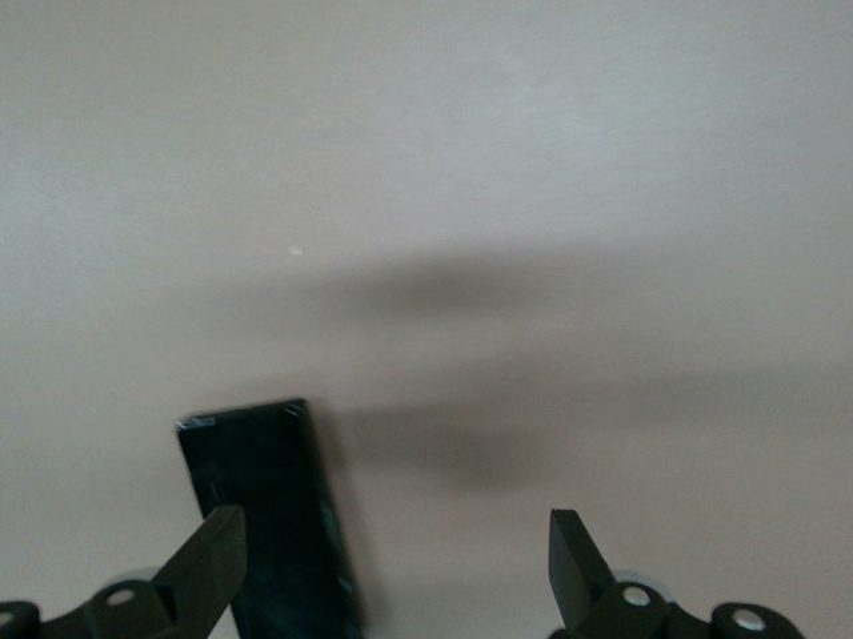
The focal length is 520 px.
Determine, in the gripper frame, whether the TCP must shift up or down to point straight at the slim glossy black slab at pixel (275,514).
down
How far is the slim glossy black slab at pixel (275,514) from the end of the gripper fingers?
13.4 cm
